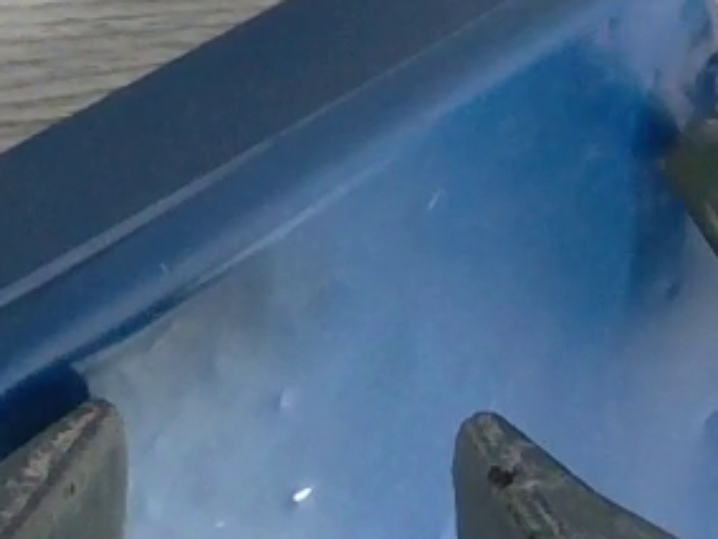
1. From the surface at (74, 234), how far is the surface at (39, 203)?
1.7 centimeters
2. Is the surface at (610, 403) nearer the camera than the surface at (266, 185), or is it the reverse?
The surface at (266, 185)
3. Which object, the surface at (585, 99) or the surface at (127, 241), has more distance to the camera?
The surface at (585, 99)
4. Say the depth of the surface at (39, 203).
17.2 centimeters
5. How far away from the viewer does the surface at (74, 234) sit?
15.9 centimeters
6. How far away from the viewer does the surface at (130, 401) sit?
15.2 centimeters
